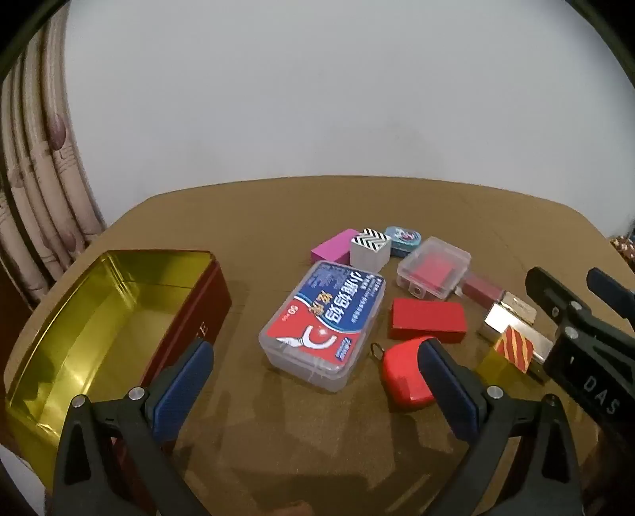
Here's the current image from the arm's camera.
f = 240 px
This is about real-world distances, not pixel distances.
1. Estimate the distance that separates the spot at pixel (x=346, y=116) and the spot at pixel (x=499, y=163). Tell me briefly.
About 36.8cm apart.
2. Estimate the distance that separates the spot at pixel (x=226, y=183) and the spot at pixel (x=216, y=79). Tell me briefly.
About 24.3cm apart.
3. Estimate the distance that separates the spot at pixel (x=186, y=83) and the spot at pixel (x=294, y=364). Tell me briefly.
About 57.1cm apart.
4. In terms of distance from the camera, by what margin does the spot at pixel (x=226, y=183) exceed the spot at pixel (x=216, y=79)? Tell me briefly.
About 14.1cm.
